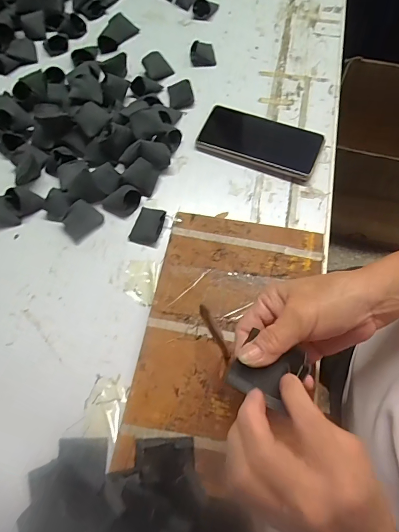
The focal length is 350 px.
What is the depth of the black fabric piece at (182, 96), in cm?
51.6
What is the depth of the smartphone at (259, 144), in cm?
47.4
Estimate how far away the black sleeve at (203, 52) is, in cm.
54.5
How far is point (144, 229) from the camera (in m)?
0.43
